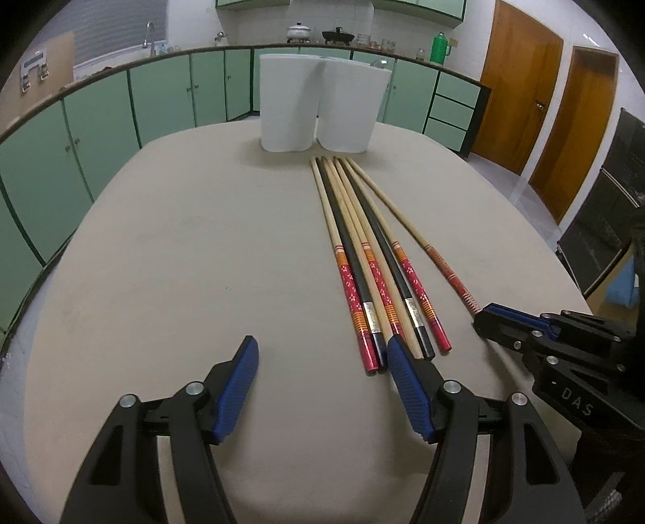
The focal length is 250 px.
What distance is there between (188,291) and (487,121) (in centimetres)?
297.9

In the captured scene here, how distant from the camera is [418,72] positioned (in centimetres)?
138.0

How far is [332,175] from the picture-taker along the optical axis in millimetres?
235

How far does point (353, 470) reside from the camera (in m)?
0.09

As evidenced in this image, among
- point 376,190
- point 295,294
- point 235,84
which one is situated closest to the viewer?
point 295,294

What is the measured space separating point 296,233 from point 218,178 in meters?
0.12

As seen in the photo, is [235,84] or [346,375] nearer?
[346,375]

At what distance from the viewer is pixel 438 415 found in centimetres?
6.4

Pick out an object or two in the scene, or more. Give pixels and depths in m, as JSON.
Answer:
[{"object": "beige table", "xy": [182, 262], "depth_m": 0.151}]

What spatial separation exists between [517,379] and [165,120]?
1.85 metres

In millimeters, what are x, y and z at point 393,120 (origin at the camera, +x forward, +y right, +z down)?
(1794, 618, -1341)

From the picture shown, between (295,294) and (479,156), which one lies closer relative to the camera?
(295,294)

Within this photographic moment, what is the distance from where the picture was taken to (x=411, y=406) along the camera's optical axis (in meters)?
0.08

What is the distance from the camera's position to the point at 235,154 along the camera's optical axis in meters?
0.26

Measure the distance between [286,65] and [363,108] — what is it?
10.5 centimetres

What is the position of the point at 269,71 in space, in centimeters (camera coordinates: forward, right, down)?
(18.5, -5.4, -20.7)

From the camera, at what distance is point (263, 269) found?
0.507 ft

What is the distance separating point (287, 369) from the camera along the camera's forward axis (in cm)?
11.6
